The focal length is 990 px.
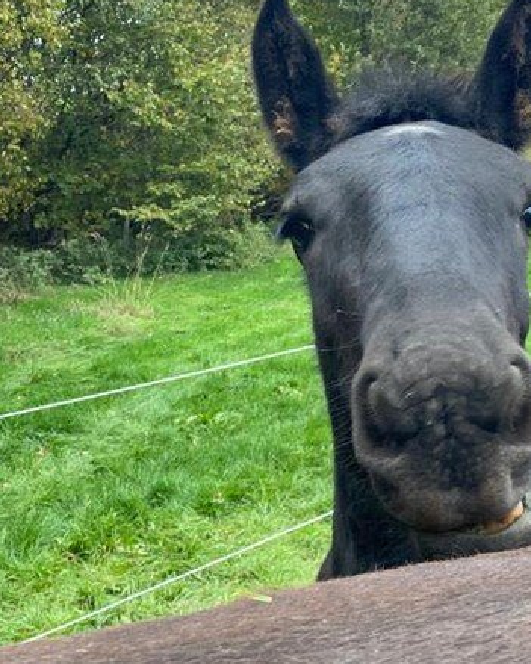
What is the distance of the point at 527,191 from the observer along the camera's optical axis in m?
3.68

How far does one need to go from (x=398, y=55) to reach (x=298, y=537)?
10.6ft

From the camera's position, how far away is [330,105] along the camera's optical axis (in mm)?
4374

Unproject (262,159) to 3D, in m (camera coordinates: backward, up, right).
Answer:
(-24.81, 4.22, -0.06)

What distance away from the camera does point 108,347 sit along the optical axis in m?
12.8

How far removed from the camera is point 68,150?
22.9 meters

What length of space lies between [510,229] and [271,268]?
751 inches

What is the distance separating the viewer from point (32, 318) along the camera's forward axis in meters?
15.9

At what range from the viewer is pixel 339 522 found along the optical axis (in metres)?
3.75

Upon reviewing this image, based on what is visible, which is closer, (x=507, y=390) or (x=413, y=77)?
(x=507, y=390)

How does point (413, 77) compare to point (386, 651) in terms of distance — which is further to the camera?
point (413, 77)

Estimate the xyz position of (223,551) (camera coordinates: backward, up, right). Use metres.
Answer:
(-6.23, -1.40, -0.27)

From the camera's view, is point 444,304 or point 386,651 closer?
point 386,651

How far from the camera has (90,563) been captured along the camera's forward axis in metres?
6.14

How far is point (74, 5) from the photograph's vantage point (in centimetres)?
2141

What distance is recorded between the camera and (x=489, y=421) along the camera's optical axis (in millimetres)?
2736

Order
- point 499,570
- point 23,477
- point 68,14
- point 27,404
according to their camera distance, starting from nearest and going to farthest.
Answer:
point 499,570 → point 23,477 → point 27,404 → point 68,14

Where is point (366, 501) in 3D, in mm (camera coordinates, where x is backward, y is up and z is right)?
(-3529, -611, 366)

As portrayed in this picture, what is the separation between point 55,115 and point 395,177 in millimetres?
19434

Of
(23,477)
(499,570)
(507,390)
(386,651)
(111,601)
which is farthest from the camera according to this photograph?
(23,477)

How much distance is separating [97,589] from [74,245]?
18.1 metres

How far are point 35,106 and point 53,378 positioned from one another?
10.7m

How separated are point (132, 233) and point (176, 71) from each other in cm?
431
